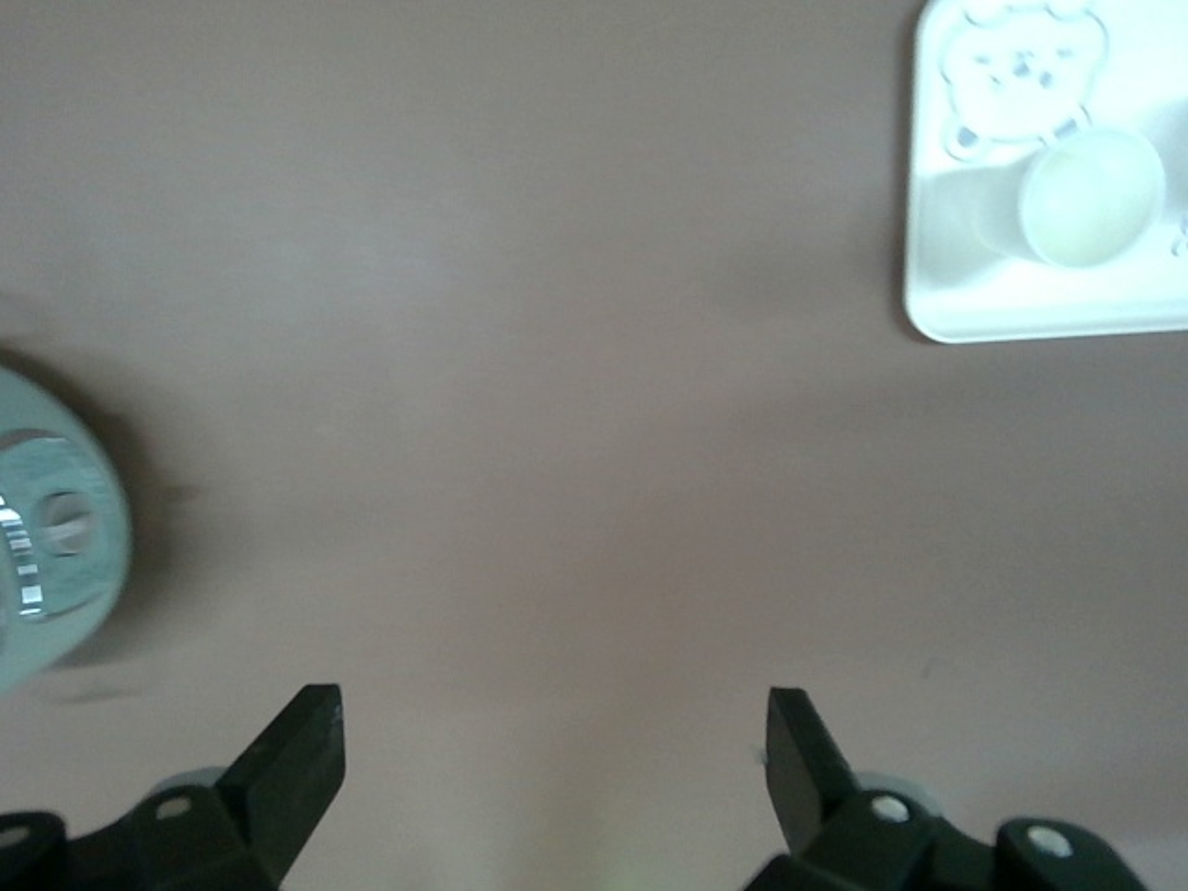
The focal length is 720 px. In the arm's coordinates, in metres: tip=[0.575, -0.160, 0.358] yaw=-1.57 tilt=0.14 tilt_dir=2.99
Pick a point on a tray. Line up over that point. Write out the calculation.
Tray: pixel (956, 297)
Going straight down, the gripper lands at: (596, 425)
Gap right in the picture ≈ 0.247 m
Gap up in the picture ≈ 0.085 m
Picture right, in the arm's axes = (cos(yaw), sin(yaw)) = (cos(-1.57), sin(-1.57)) = (0.001, -1.000)
Picture up, in the arm's axes = (-sin(yaw), cos(yaw)) = (1.000, 0.001)
Move = gap right × picture right + gap up × picture up = 0.247 × (0.001, -1.000) + 0.085 × (1.000, 0.001) = (0.085, -0.247) m
Target = tip + move = (0.575, -0.160) + (0.085, -0.247) = (0.660, -0.407) m
Length of the move = √(0.085² + (-0.247)²) = 0.261 m
Lined up before the move (within 0.02 m)? 0.261 ≥ 0.02, so no
